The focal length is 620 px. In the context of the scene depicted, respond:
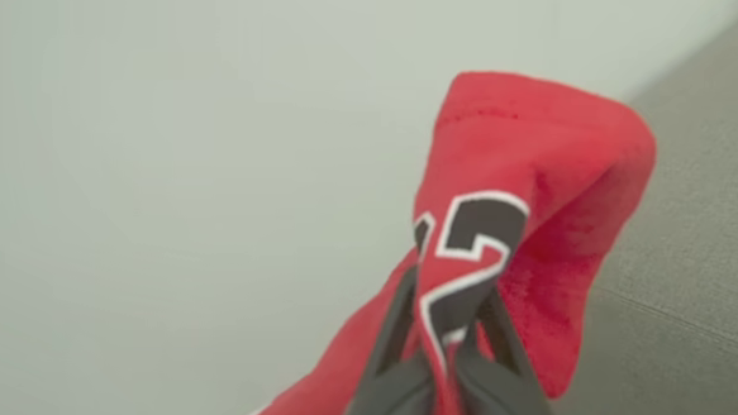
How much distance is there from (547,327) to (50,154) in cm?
39.4

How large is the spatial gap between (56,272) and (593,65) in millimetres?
634

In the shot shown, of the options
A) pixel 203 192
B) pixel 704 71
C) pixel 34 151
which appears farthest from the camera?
pixel 704 71

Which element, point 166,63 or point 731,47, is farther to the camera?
point 731,47

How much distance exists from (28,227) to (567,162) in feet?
1.387

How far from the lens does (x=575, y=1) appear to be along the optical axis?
2.312ft

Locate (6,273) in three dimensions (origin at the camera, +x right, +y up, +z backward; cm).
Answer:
(-23.5, -4.3, -44.2)

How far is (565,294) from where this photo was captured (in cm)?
12.7

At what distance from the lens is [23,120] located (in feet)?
1.363

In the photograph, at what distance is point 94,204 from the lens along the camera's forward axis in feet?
1.512

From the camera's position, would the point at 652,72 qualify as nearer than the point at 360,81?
No

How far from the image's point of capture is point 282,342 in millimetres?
611

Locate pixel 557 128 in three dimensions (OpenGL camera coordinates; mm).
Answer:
(32, 14, -104)

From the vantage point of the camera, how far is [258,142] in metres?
0.523

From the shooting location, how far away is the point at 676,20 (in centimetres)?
86.0

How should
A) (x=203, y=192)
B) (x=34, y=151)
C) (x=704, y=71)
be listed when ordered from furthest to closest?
1. (x=704, y=71)
2. (x=203, y=192)
3. (x=34, y=151)

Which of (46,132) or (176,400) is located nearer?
(46,132)

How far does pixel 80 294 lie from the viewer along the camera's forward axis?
0.477 m

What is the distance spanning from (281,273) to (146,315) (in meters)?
0.120

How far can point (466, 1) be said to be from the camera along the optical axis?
1.985 feet

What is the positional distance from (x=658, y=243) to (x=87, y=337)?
1.536 ft

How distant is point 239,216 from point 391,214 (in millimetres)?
168

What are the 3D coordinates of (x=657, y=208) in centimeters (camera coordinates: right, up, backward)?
(27.2, -0.1, -56.1)
